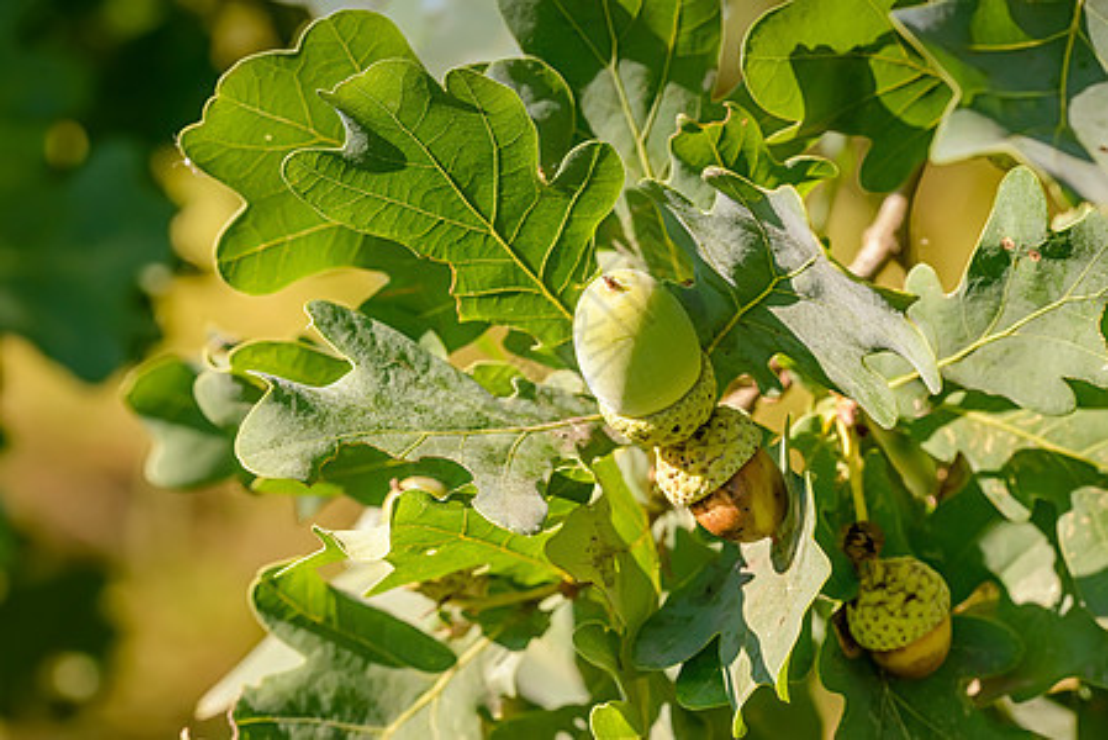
Query: Find the real distance, not the image one, between the acorn at (642, 358) and the acorn cluster at (674, 405). In metres, please. Answer in a sentence.
Result: The straight-line distance between the acorn at (642, 358) and the acorn cluster at (674, 405) is 0.014 m.
Query: Looking at this photo, what's the depth of the acorn cluster (metres)? Answer in a sentence.
Result: Judging by eye, the acorn cluster is 0.333 m from the camera.
Query: So how far away from us is the spot at pixel (776, 92) in this picture (metres)? Answer in a sentence.
Result: The spot at pixel (776, 92) is at a depth of 0.352 m.
Query: What is the Euclidean distance between the spot at pixel (1096, 608) and the sunlit leaf at (415, 420) (metres)? Answer in a sentence.
Result: The segment joining the spot at pixel (1096, 608) and the sunlit leaf at (415, 420) has a length of 0.127 m.
Query: How far into the scene is the acorn at (642, 358), counting from the camera (metres)? Answer in a sentence.
Result: The photo places the acorn at (642, 358) at a depth of 0.322 m.
